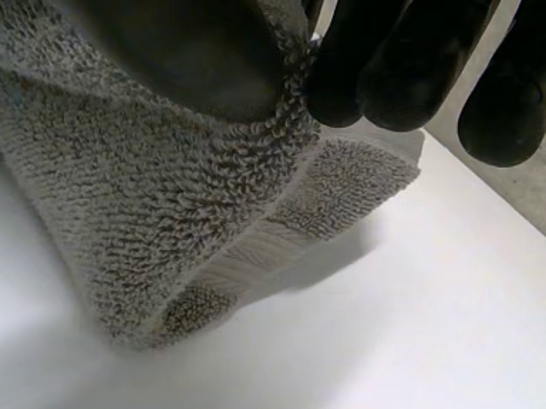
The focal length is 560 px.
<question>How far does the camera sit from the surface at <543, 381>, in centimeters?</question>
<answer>~36 cm.</answer>
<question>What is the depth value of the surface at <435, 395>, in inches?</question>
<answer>~11 in.</answer>
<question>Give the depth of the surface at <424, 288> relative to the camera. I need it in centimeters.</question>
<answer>~36 cm.</answer>
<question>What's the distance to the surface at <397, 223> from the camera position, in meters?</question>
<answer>~0.42 m.</answer>
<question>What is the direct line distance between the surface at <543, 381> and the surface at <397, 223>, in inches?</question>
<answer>~6 in.</answer>
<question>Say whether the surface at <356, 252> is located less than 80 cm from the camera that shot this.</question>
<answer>Yes.</answer>
